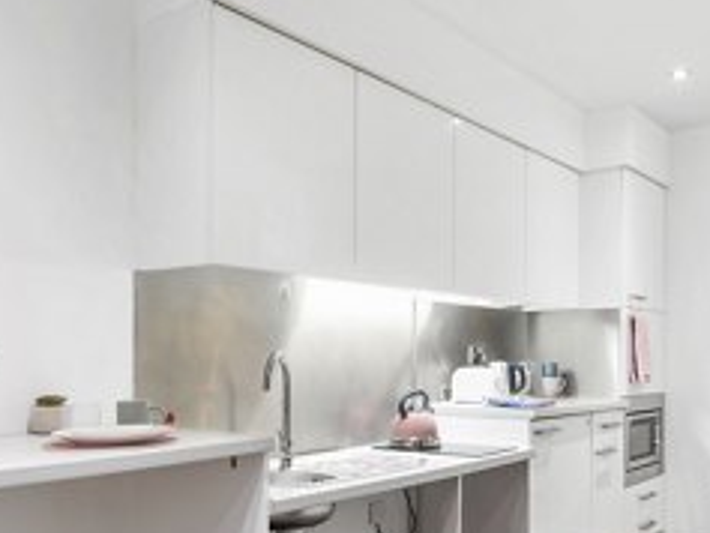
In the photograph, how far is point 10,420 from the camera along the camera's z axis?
7.45ft

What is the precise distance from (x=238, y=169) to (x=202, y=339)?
0.60 meters

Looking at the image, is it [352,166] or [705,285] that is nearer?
[352,166]

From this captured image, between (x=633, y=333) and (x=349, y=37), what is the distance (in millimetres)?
2324

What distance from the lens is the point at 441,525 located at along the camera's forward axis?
115 inches

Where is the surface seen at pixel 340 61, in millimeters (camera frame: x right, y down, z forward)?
(-45, -700, 2924)

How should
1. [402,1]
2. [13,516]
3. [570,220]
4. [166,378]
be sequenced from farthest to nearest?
[570,220] → [402,1] → [166,378] → [13,516]

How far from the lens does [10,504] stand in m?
2.22

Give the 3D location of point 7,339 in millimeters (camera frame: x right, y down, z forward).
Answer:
(-959, 213, 2282)

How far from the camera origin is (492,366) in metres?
3.77

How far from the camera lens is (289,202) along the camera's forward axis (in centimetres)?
269

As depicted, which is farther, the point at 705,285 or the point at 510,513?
the point at 705,285

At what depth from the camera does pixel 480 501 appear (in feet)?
10.9

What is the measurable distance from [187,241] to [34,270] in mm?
433

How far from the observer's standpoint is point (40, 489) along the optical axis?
2270mm

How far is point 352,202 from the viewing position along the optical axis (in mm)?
2943

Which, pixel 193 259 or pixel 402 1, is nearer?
pixel 193 259

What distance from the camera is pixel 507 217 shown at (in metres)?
3.79

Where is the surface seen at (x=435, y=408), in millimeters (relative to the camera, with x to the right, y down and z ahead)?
(369, 650, 3572)

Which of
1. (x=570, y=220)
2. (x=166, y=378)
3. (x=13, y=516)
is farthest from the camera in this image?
(x=570, y=220)

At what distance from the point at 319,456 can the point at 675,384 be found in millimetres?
2526

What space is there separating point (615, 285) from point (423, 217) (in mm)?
1506

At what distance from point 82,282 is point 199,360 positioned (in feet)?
1.53
